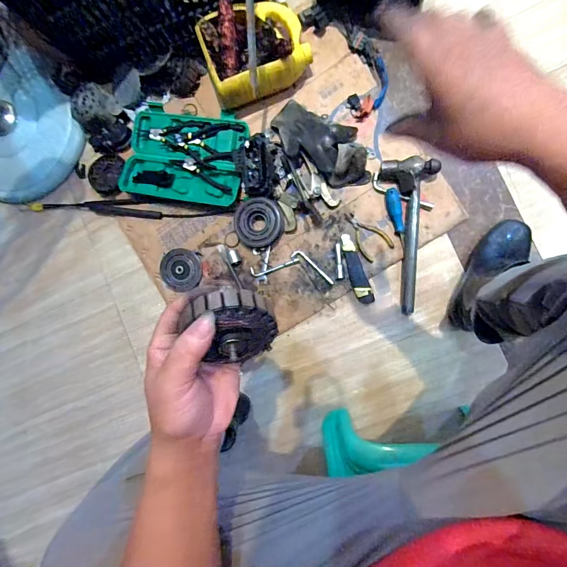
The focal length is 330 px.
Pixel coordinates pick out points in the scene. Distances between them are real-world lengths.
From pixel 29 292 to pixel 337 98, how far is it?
95.4cm

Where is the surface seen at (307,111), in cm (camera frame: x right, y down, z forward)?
(5.6, -40.4, 78.3)

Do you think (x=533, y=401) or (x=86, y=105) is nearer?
(x=533, y=401)

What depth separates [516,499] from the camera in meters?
0.312

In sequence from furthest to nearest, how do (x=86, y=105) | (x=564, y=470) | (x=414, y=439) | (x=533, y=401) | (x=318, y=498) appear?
(x=86, y=105) > (x=414, y=439) > (x=318, y=498) > (x=533, y=401) > (x=564, y=470)

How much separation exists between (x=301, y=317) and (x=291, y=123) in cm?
44.7

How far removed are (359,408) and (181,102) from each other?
2.814 feet

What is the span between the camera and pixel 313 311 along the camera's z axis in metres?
0.765

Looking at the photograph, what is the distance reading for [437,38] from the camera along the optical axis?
0.239m

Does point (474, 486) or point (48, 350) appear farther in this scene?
point (48, 350)

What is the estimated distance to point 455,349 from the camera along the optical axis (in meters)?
0.732

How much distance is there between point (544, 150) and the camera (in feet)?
0.699

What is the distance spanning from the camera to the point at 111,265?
34.68 inches

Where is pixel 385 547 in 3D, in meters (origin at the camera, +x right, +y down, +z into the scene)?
(0.107, 0.279, 0.352)

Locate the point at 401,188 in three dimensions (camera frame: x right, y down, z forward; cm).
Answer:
(25.8, -20.7, 73.1)

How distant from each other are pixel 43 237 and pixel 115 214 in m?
0.242

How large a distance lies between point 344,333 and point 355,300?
84 millimetres

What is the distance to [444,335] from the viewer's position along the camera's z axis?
73.9 centimetres

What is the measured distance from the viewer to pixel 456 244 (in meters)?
0.739

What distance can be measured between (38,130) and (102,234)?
315 mm

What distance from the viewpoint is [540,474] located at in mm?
306

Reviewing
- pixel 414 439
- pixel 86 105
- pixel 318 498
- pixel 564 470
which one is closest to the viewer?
pixel 564 470

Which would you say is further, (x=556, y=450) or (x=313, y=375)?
(x=313, y=375)
